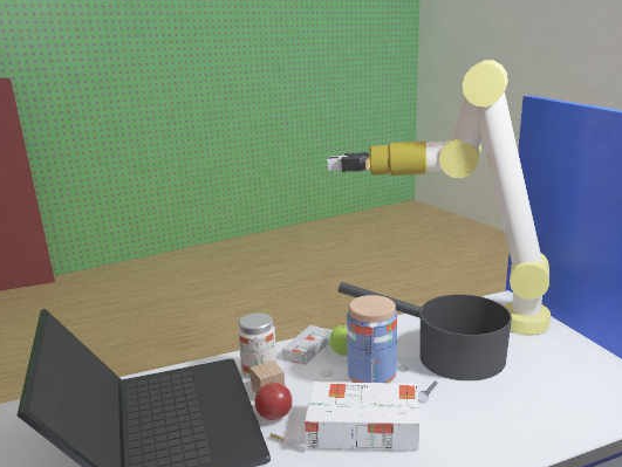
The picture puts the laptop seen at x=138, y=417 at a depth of 100 centimetres.
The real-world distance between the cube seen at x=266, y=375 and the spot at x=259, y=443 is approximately 14 centimetres.
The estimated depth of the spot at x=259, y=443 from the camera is 92 centimetres.
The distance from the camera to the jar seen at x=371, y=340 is 103 centimetres.
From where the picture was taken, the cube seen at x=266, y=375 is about 104 centimetres away.
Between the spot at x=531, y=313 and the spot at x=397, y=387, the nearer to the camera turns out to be the spot at x=397, y=387.
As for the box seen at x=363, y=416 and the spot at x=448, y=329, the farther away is the spot at x=448, y=329.
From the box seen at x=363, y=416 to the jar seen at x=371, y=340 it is 16 centimetres.
